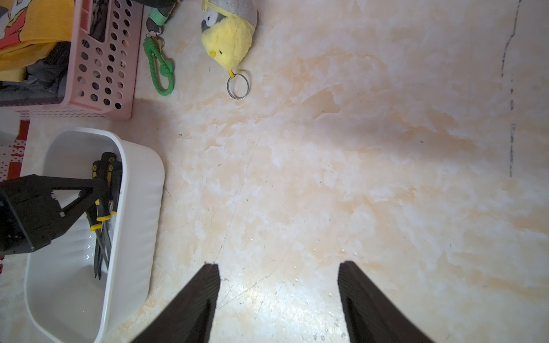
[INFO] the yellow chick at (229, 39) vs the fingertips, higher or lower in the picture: higher
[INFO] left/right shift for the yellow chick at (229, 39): 5.3 cm to the left
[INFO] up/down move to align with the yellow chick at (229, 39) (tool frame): 11.3 cm up
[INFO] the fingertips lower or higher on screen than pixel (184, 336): higher
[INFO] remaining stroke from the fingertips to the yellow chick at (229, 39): 18.7 cm
